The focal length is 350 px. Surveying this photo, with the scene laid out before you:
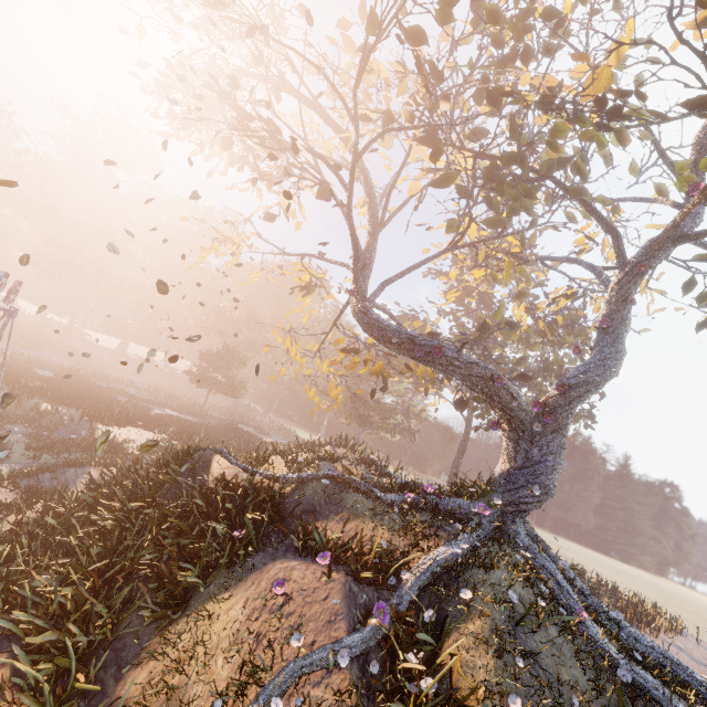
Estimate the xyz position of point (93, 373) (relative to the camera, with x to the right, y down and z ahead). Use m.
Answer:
(-31.12, 2.44, 42.28)

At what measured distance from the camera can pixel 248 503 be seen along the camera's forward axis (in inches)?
383

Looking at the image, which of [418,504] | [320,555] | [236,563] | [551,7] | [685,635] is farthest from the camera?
[685,635]

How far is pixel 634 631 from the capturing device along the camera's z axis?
914 cm

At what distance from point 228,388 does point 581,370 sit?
35988 millimetres

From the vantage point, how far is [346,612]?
6.91 m

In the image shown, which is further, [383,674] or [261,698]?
[383,674]

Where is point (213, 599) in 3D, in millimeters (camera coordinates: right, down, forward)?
(-2928, 5150, 7406)

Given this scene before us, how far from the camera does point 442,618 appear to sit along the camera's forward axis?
7.42 meters

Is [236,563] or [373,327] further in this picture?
[373,327]

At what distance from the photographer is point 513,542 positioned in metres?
10.4

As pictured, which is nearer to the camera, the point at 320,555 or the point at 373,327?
the point at 320,555

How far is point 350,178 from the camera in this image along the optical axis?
11.8 meters

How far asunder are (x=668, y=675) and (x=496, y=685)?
4.64 meters

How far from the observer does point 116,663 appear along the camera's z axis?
6723 mm

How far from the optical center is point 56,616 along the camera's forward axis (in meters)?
7.27

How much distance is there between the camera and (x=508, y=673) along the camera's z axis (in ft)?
21.8

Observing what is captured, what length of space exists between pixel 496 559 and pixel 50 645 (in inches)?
382

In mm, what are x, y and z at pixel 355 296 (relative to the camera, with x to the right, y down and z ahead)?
(71, -2429, 15094)

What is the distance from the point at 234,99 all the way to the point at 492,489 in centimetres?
1438

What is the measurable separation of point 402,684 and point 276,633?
7.80 ft

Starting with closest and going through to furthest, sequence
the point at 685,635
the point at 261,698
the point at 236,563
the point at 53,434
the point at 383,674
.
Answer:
1. the point at 261,698
2. the point at 383,674
3. the point at 236,563
4. the point at 53,434
5. the point at 685,635

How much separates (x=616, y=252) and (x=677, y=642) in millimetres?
25120
